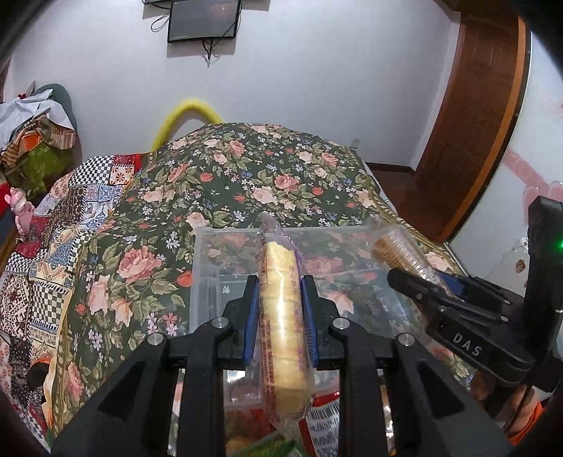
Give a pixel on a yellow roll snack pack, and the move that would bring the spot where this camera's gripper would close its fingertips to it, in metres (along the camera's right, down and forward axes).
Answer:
(282, 316), offset (0.000, 0.004, -0.042)

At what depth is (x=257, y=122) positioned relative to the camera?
4.396ft

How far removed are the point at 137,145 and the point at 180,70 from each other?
1.887 ft

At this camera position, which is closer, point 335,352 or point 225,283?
point 335,352

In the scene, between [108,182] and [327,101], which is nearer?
[108,182]

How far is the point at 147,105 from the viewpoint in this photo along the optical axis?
1.000 metres

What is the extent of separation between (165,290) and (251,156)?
0.408 metres

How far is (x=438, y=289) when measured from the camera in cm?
11.7

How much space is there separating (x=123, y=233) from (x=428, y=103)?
92.94 inches

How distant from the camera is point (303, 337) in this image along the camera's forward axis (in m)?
0.084

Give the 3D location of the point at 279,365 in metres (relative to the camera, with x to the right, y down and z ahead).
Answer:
(-0.001, 0.055, 0.074)

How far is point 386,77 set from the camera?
49.03 inches

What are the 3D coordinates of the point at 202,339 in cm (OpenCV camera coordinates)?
(-2.9, 4.1, 6.7)

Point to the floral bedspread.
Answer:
[246,176]

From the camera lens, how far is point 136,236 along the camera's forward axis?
0.878 ft

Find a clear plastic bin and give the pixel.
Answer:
(208, 253)

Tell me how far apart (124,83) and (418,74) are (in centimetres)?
222.9

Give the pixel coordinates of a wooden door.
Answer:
(475,123)

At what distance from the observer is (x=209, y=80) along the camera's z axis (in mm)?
1038

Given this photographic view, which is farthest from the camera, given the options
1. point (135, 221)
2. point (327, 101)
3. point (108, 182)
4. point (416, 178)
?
point (416, 178)

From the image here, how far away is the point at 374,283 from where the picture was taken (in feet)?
0.885

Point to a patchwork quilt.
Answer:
(53, 229)
